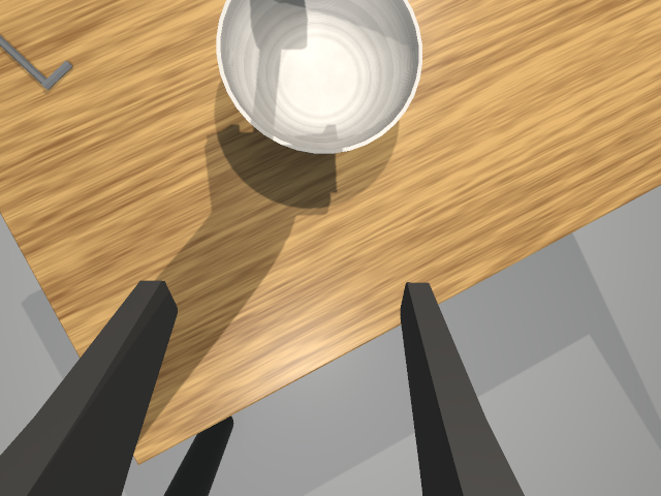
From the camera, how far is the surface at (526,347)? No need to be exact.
47 inches
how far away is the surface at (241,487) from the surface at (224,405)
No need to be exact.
40 inches
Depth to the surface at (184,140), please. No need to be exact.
12 inches
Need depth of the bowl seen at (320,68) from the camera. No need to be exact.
12 inches
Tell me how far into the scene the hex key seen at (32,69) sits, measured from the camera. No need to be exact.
11 inches
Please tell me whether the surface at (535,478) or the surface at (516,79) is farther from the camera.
the surface at (535,478)
